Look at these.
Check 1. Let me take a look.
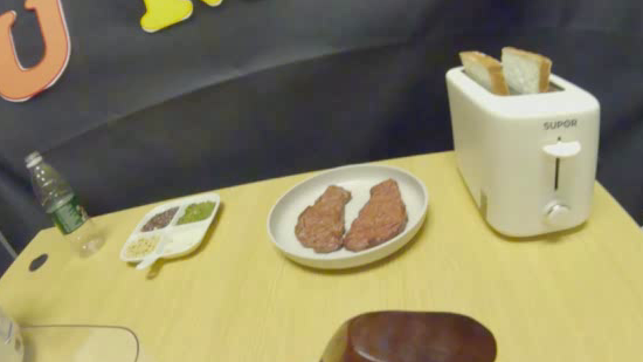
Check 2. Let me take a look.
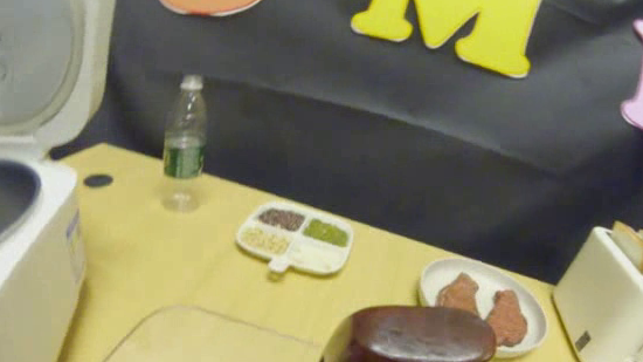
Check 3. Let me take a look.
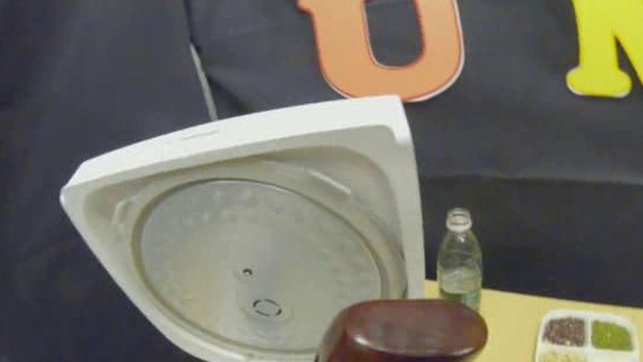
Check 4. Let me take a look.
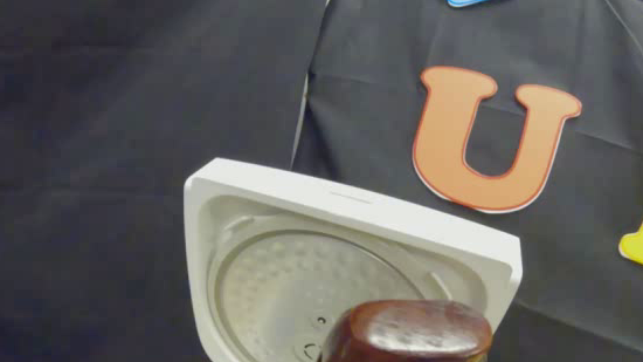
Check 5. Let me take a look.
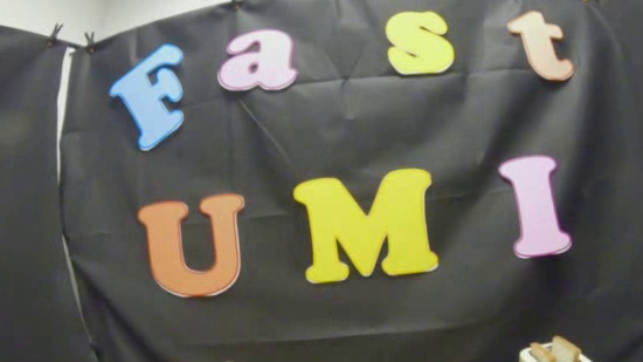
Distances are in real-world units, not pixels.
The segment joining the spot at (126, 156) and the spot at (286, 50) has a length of 61.4 centimetres.
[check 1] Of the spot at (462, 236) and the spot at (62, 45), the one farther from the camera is the spot at (62, 45).
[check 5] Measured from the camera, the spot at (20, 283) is 72.9 centimetres away.
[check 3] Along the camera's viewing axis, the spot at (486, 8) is 55.6 centimetres out.
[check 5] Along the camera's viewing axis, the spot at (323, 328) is 93.7 centimetres out.
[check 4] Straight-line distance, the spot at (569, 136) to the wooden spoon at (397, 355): 71.9 centimetres.
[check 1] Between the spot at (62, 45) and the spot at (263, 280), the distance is 76.0 centimetres.
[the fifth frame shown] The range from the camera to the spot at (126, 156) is 105.9 centimetres.
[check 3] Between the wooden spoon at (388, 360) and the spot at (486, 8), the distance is 69.1 centimetres.
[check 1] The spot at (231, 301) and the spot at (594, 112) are 44.6 centimetres apart.
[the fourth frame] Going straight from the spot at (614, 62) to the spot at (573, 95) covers 13.7 centimetres.
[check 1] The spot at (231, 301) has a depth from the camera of 39.0 centimetres.
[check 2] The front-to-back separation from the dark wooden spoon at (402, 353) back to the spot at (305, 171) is 71.2 centimetres.
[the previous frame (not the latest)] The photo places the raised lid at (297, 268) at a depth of 24.3 centimetres.
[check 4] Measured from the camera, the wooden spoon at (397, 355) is 6.2 centimetres away.
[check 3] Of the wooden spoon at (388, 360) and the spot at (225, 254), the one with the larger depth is the spot at (225, 254).
